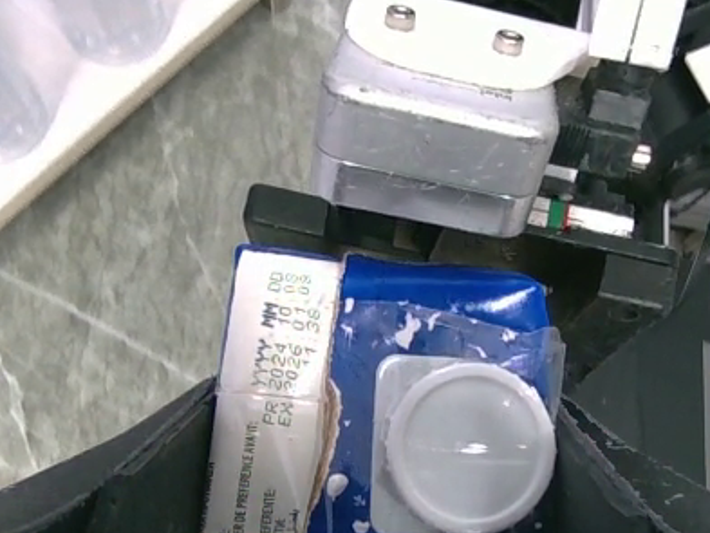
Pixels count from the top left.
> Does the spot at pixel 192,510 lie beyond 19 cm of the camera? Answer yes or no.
no
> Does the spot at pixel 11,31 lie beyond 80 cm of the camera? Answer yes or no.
no
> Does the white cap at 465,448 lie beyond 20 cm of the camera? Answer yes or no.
no
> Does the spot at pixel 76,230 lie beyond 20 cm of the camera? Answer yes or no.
yes
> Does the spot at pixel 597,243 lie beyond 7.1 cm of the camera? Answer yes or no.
yes
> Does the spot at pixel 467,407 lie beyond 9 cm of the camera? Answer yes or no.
yes
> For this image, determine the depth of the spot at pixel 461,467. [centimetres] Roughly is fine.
11
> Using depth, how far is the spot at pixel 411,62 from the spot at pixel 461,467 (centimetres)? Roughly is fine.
7
